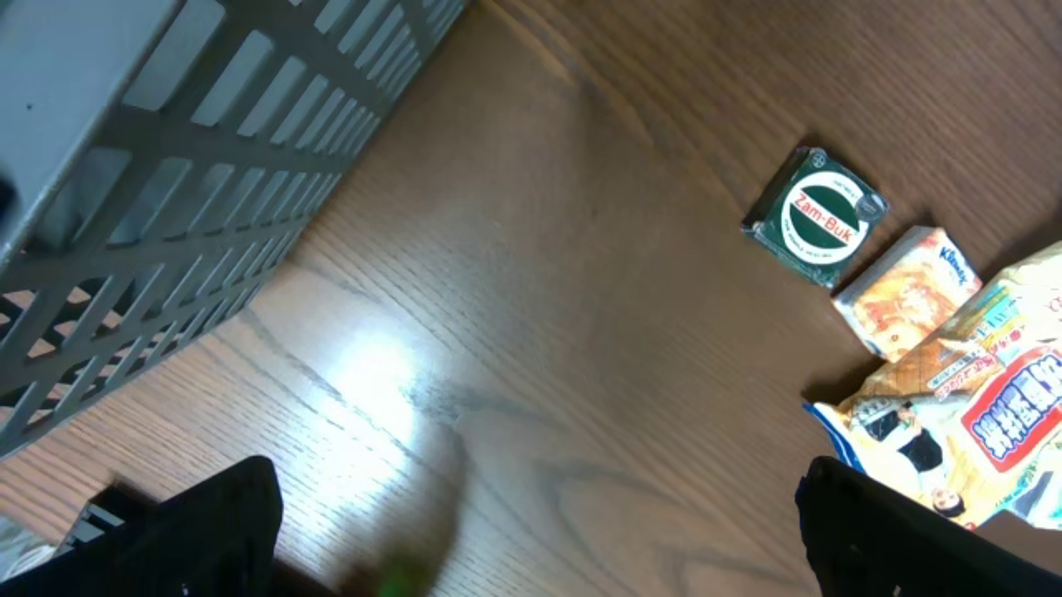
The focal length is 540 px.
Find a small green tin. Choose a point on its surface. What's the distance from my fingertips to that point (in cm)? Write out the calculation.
Where the fingertips would meet: at (529, 490), depth ~ 9.5 cm
Small green tin: at (817, 214), depth ~ 32.4 cm
Forward = object depth - fingertip depth = 32.4 - 9.5 = 22.9 cm
Right of the fingertips ~ 17.2 cm
Down from the fingertips ~ -8.5 cm
Total distance = sqrt(forward**2 + right**2 + down**2) = sqrt(22.9**2 + 17.2**2 + (-8.5)**2) = 29.9 cm
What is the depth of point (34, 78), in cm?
6.8
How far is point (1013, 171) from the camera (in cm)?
35.1
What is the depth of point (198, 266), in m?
0.184
